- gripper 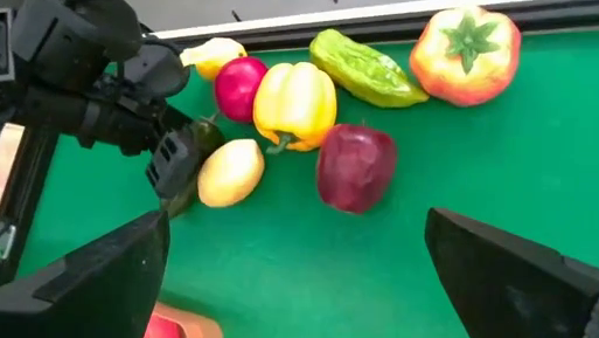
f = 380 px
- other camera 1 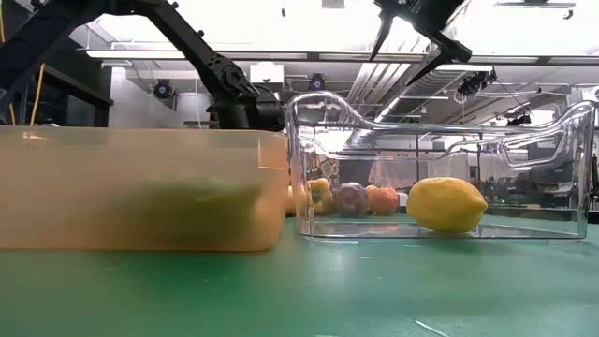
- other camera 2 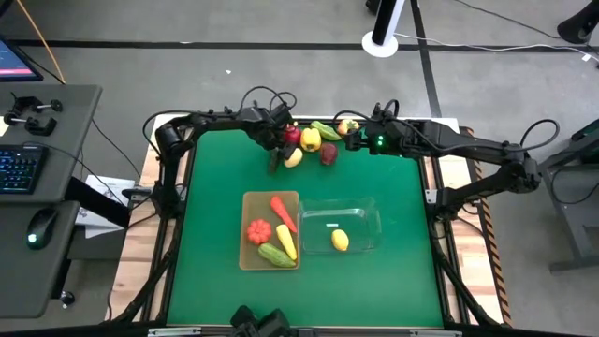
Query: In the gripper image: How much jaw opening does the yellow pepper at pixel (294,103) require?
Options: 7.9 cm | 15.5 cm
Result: 7.9 cm
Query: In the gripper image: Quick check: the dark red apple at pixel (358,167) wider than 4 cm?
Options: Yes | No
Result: Yes
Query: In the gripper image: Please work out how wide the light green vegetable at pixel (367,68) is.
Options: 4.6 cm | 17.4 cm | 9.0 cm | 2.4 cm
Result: 4.6 cm
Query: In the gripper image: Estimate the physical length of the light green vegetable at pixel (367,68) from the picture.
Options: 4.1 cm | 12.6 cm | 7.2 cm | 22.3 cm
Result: 12.6 cm
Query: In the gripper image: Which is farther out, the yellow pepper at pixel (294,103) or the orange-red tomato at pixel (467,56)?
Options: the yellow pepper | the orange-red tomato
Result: the yellow pepper
